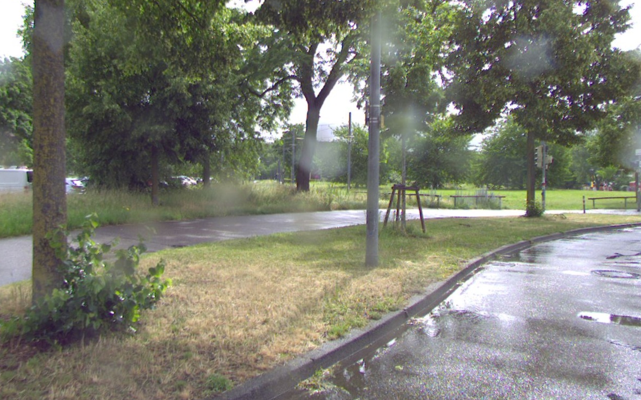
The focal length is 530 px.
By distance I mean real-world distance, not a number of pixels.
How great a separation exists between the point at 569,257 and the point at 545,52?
870 cm

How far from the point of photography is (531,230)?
637 inches

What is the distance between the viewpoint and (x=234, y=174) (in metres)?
33.2

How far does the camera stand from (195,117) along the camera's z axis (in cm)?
1743

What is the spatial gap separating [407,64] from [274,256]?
6544mm

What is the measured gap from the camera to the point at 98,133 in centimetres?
1851

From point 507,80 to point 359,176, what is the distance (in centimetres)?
4835

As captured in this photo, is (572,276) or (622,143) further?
(622,143)

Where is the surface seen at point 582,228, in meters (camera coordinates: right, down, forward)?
(7.77, 0.81, 17.49)

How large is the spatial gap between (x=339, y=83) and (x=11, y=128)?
5393 cm

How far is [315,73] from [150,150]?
7922mm

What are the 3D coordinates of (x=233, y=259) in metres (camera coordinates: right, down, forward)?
(-1.51, 0.97, 9.07)

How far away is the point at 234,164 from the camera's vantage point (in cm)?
3234

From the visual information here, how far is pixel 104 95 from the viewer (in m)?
15.3

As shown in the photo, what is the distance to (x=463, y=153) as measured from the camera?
70.0 meters

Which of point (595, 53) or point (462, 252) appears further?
point (595, 53)

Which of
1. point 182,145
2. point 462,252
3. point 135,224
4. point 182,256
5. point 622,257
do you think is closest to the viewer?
point 182,256

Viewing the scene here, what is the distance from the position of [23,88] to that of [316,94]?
54144mm

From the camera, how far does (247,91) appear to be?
27344mm

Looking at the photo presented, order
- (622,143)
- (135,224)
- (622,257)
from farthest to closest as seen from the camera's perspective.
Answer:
(622,143) → (135,224) → (622,257)

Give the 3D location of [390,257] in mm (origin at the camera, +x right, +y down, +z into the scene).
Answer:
(1202, 972, 9832)

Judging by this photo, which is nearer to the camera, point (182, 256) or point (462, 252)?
point (182, 256)

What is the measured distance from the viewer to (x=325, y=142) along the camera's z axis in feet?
242
